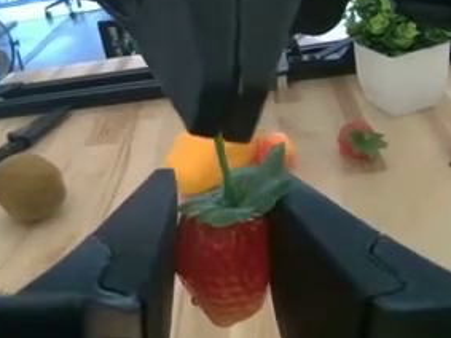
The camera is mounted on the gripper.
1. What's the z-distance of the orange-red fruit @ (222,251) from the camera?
It's roughly 9.2 centimeters from the lens.
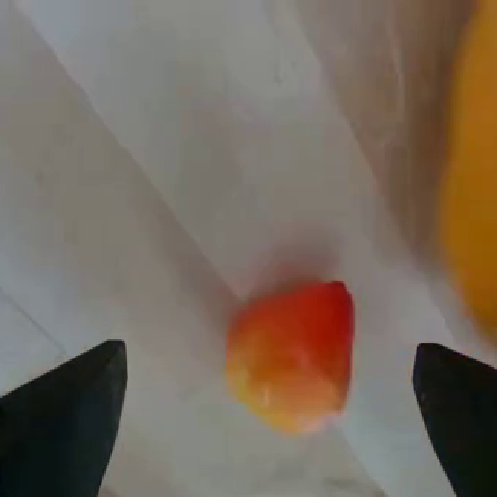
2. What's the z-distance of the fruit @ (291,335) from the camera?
It's roughly 11.0 centimeters from the lens.
